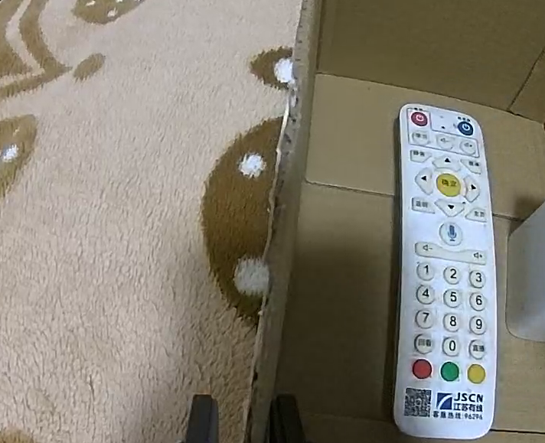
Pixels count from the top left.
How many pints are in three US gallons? There are 24 US pints in three US gallons.
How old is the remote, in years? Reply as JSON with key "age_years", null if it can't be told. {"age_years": null}
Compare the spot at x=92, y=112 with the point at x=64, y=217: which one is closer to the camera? the point at x=64, y=217
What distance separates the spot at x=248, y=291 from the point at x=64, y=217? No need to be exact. 100 millimetres
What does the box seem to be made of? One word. Cardboard
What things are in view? Remote control, cardboard box, patterned fleecy fabric, part of a white object, dark gripper tips
